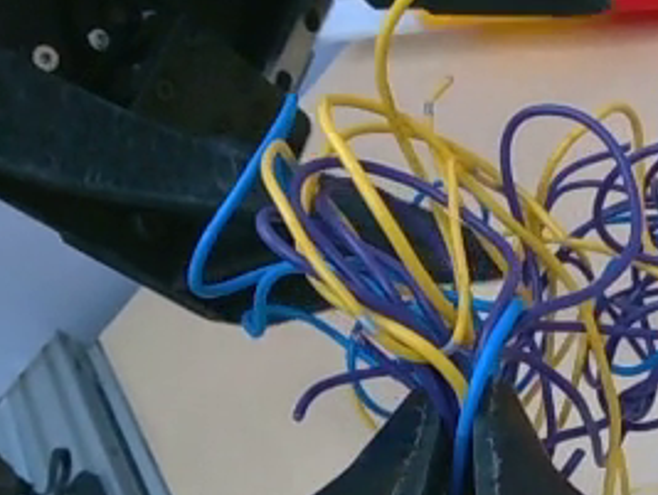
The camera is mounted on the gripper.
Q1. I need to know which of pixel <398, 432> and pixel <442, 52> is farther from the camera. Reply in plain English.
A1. The more distant is pixel <442, 52>.

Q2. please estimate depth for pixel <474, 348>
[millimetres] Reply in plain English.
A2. That's 143 millimetres.

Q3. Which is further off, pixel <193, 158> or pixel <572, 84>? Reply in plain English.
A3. Pixel <572, 84>, I'd say.

